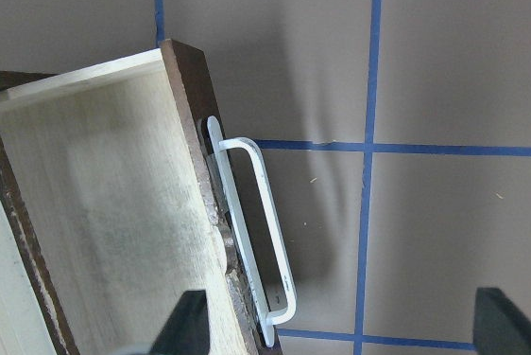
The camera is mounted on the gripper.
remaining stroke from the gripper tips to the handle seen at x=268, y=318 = 21 centimeters.
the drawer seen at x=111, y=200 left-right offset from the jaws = 20 centimeters to the left.
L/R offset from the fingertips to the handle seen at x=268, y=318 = 5 centimeters to the left.
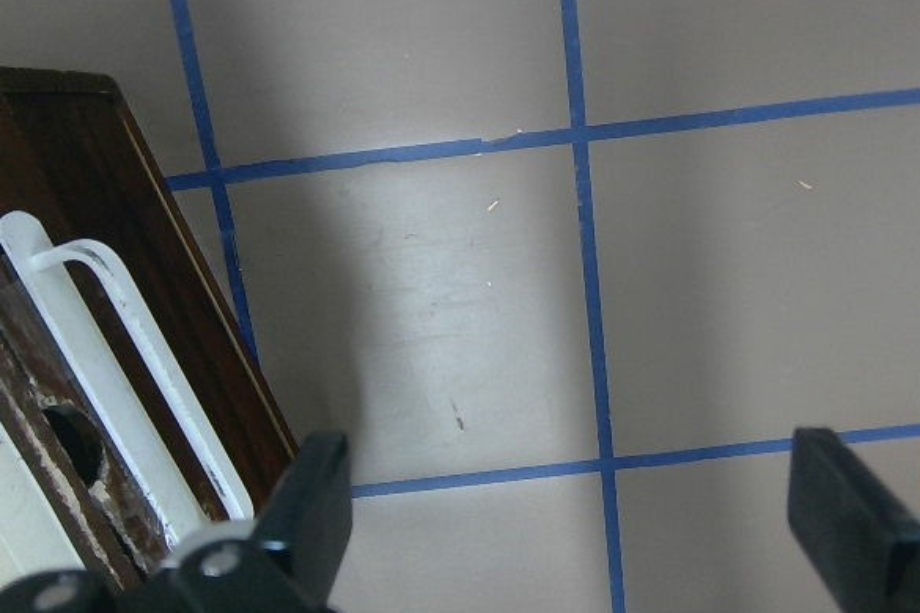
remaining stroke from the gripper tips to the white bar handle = 16 centimeters.
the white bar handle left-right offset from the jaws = 22 centimeters to the left.
